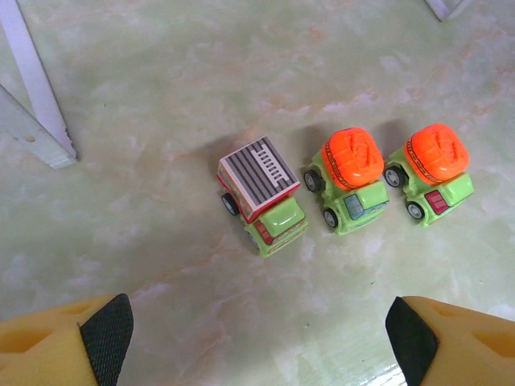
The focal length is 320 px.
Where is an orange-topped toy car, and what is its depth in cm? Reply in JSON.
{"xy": [428, 166], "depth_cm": 16.2}
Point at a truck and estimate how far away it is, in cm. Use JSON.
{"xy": [256, 178], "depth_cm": 14.1}
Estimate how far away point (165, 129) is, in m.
0.181
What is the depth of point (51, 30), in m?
0.189
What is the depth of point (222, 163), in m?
0.141
